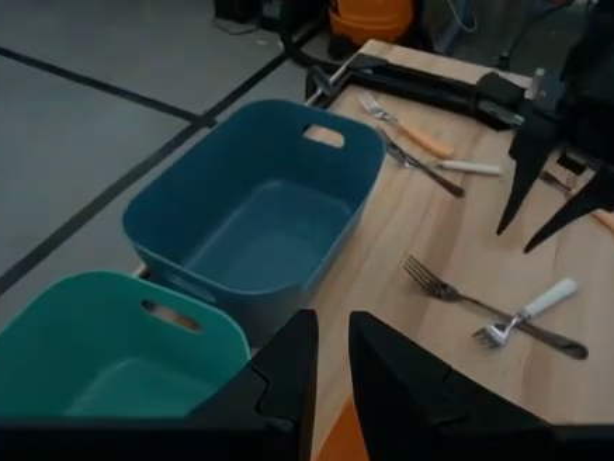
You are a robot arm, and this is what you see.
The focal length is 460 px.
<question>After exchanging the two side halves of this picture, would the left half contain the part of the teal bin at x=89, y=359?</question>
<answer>No.</answer>
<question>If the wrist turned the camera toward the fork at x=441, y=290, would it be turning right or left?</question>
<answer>Right.</answer>
